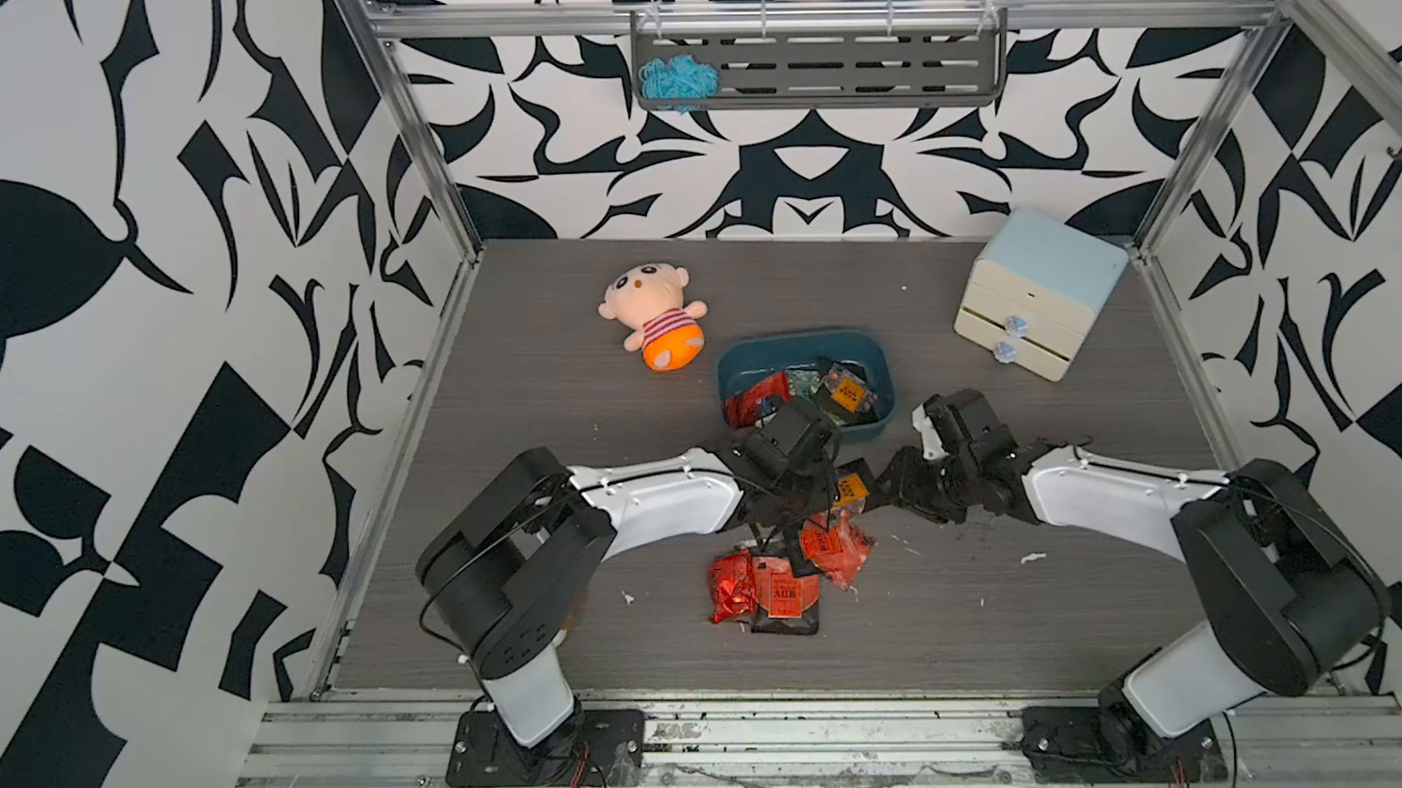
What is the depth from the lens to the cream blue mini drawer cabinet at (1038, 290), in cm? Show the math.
Opposite edges: (1002, 354), (1073, 225)
True span ~ 20.6 cm
Span in pixels = sqrt((1073 - 1002)**2 + (354 - 225)**2) = 147 px
Focal length ~ 720 px
Distance from the camera = focal length * true span / span in pixels = 720 * 20.6 / 147 = 100.9 cm
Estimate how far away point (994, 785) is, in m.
0.734
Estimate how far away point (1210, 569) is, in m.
0.471
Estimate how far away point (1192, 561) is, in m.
0.484
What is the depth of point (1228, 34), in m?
0.977
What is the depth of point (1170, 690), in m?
0.601
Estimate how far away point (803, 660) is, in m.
0.815
